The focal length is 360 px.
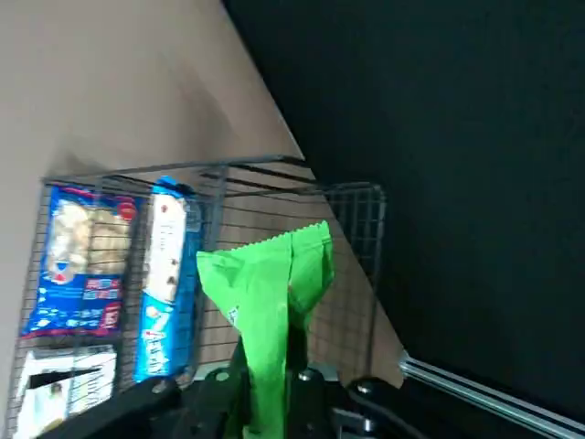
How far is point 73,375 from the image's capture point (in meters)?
0.453

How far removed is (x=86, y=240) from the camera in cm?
47.0

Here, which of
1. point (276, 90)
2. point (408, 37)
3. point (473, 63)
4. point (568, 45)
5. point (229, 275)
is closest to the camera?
point (229, 275)

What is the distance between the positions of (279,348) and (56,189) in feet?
1.493

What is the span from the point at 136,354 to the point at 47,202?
10.23 inches

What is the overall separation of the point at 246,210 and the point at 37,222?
1.042 ft

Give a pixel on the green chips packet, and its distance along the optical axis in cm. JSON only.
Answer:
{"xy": [267, 315], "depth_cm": 13.1}

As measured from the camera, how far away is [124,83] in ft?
1.766

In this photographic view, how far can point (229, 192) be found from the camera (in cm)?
64.7

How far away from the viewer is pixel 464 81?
44.0cm

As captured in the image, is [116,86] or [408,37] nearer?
[408,37]

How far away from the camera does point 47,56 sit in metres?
0.481

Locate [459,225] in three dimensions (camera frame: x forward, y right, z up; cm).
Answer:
(58.7, 27.6, -0.7)

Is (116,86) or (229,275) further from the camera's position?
(116,86)

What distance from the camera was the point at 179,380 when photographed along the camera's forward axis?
1.373ft

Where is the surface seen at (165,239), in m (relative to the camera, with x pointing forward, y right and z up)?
(0.379, -0.137, -0.019)

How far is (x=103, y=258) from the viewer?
0.480 meters

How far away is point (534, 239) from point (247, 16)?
59.3 centimetres
